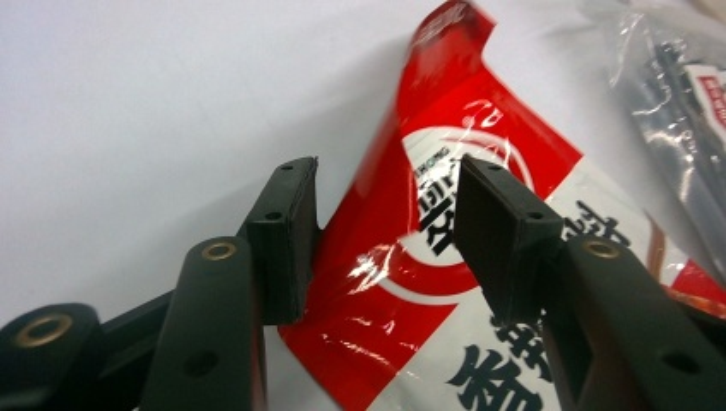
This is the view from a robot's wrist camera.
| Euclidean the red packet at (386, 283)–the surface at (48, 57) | 6 inches |
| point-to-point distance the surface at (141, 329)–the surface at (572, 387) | 3 inches |
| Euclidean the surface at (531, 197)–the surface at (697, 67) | 7 inches |
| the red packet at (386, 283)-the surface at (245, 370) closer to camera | The surface at (245, 370) |
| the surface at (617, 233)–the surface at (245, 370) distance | 6 inches |
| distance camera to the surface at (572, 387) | 3 inches |
